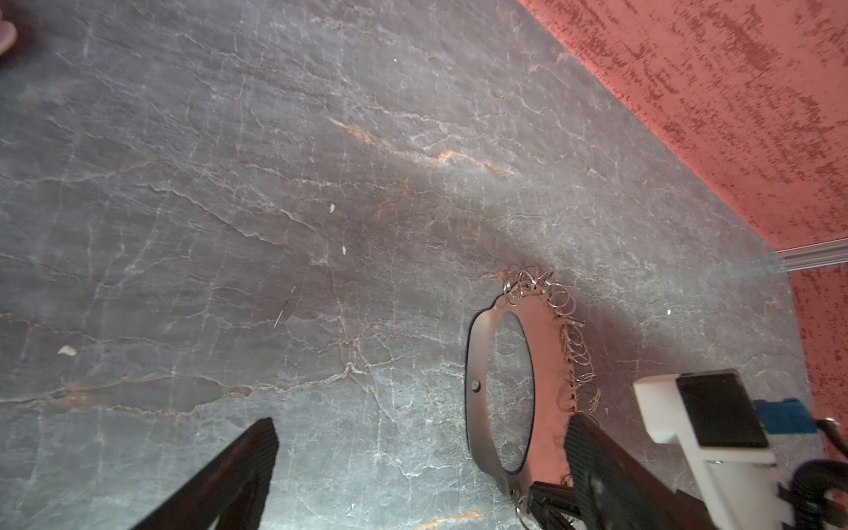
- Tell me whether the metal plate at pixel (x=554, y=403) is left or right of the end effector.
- right
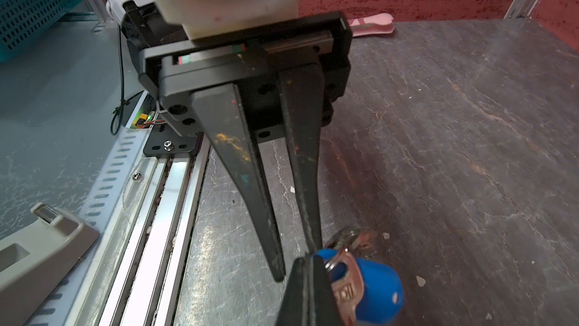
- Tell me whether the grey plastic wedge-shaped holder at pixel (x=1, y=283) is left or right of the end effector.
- left
